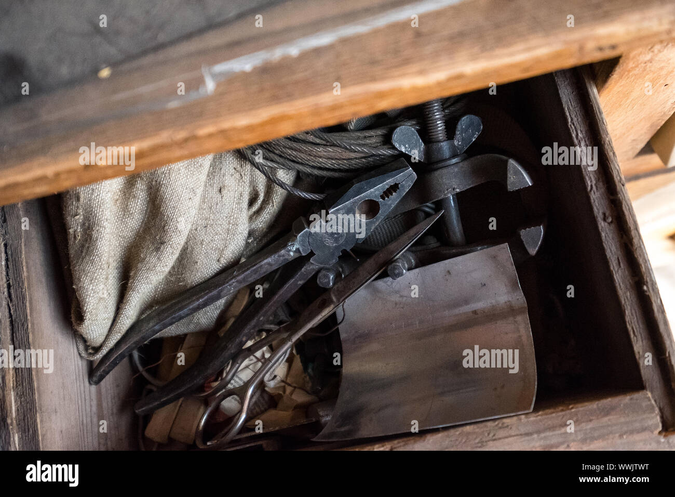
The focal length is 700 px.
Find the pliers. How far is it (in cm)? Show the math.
Pixel: (294, 275)
Endpoints: (92, 383), (410, 170)
Size in pixels = √((410 - 92)² + (383 - 170)²) = 383 px
Physical size ≈ 19.4 cm
Depth = focal length × physical size / size in pixels = 700 × 19.4 / 383 = 35.5 cm
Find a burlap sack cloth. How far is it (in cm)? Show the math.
Pixel: (162, 241)
Endpoints: (73, 298), (294, 172)
Size in pixels = √((294 - 73)² + (298 - 172)²) = 254 px
Physical size ≈ 13.1 cm
Depth = focal length × physical size / size in pixels = 700 × 13.1 / 254 = 36.1 cm
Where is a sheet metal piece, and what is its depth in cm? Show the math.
Pixel: (433, 349)
Endpoints: (316, 438), (522, 294)
Size in pixels = √((522 - 316)² + (438 - 294)²) = 251 px
Physical size ≈ 12.5 cm
Depth = focal length × physical size / size in pixels = 700 × 12.5 / 251 = 34.9 cm
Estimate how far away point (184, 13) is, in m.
0.27
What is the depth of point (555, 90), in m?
0.33
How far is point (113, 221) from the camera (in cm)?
35.5
